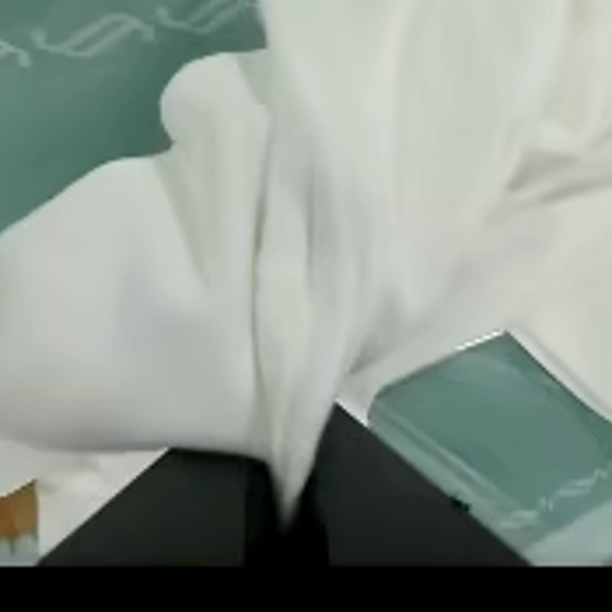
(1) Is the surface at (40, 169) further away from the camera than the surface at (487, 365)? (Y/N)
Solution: N
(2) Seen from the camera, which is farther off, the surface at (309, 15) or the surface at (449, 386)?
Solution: surface at (449, 386)
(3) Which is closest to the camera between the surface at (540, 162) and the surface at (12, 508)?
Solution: surface at (12, 508)
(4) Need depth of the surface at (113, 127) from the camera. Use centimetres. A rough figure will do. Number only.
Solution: 23
